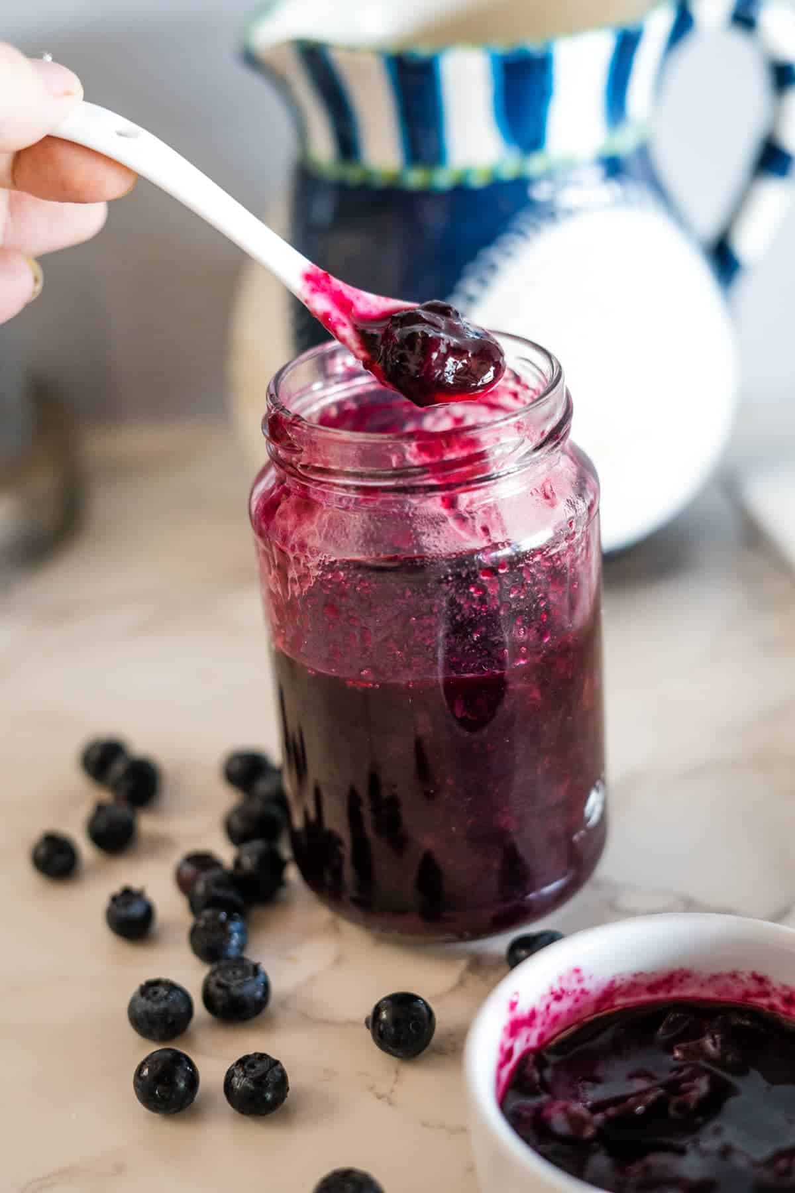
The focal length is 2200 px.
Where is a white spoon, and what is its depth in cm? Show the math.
Pixel: (297, 268)
Opposite edges: (71, 114), (483, 390)
Size in pixels = sqrt((483 - 71)^2 + (390 - 114)^2) = 496 px
Physical size ≈ 10.3 cm
Distance = focal length * physical size / size in pixels = 2200 * 10.3 / 496 = 45.7 cm
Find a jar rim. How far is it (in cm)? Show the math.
Pixel: (396, 447)
Opposite edges: (262, 429), (570, 411)
Size in pixels = sqrt((570 - 262)^2 + (429 - 411)^2) = 309 px
Physical size ≈ 6.4 cm
Distance = focal length * physical size / size in pixels = 2200 * 6.4 / 309 = 45.6 cm
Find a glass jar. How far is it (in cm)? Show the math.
Pixel: (432, 645)
Opposite edges: (336, 345), (465, 936)
Size in pixels = sqrt((465 - 336)^2 + (936 - 345)^2) = 605 px
Physical size ≈ 13.0 cm
Distance = focal length * physical size / size in pixels = 2200 * 13.0 / 605 = 47.3 cm
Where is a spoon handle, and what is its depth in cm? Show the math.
Pixel: (185, 186)
Opposite edges: (75, 107), (304, 272)
Size in pixels = sqrt((304 - 75)^2 + (272 - 107)^2) = 282 px
Physical size ≈ 5.8 cm
Distance = focal length * physical size / size in pixels = 2200 * 5.8 / 282 = 45.2 cm
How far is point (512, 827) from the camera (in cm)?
48.0
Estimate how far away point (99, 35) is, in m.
0.70
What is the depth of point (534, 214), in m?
0.58
